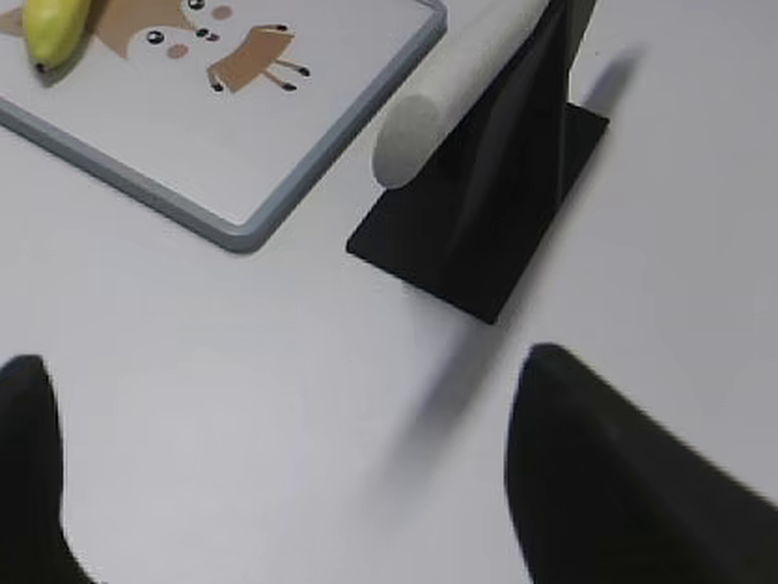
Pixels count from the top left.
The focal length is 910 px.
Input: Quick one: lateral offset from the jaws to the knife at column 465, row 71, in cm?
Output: Right 6.1 cm.
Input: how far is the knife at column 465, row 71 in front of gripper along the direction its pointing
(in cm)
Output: Roughly 19.5 cm.
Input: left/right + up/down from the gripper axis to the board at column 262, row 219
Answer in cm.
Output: Left 0.9 cm, then down 10.0 cm.
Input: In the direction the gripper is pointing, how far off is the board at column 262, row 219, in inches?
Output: Roughly 11.7 in.
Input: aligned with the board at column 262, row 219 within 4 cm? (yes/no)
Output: No.
